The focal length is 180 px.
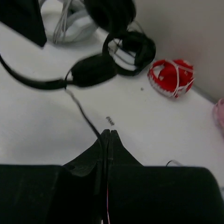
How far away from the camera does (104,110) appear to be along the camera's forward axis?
1.617 feet

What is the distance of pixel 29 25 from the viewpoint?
18.7 cm

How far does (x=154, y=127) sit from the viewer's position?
1.697 ft

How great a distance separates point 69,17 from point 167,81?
1.135ft

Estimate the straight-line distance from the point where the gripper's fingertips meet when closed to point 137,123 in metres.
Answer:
0.363

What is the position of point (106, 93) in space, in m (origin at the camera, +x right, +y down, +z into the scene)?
(-0.016, -0.052, 0.523)

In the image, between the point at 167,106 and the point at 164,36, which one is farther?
the point at 164,36

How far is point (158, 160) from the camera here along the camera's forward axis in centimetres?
46.7

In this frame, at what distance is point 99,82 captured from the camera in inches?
10.53

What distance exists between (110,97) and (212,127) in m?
0.352

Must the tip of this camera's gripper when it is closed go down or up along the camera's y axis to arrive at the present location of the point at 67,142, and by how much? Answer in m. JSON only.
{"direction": "down", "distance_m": 0.050}

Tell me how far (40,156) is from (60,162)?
0.042 meters

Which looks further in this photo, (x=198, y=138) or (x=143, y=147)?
(x=198, y=138)

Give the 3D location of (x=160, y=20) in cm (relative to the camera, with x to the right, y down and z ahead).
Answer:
(16.0, -30.4, 59.7)

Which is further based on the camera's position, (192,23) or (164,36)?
(164,36)

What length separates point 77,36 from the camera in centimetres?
54.3

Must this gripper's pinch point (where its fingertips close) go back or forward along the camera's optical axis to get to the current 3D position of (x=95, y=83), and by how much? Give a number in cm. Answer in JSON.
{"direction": "forward", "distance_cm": 11.7}

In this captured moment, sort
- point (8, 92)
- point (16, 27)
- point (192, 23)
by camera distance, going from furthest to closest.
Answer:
point (192, 23)
point (8, 92)
point (16, 27)

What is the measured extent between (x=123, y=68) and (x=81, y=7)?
0.223 meters

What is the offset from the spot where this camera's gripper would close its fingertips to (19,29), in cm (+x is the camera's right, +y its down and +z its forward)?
(-9.1, -10.1, 3.4)

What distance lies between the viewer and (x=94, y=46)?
1.999ft

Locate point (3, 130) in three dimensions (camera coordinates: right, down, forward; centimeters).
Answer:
(-22.7, 4.0, 38.8)

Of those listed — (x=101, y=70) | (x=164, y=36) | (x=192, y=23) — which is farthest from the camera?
(x=164, y=36)

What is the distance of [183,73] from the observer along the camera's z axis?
56.1 centimetres

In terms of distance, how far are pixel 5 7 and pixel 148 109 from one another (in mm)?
440

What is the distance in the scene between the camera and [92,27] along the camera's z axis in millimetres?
540

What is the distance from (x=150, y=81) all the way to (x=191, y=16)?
22.8 cm
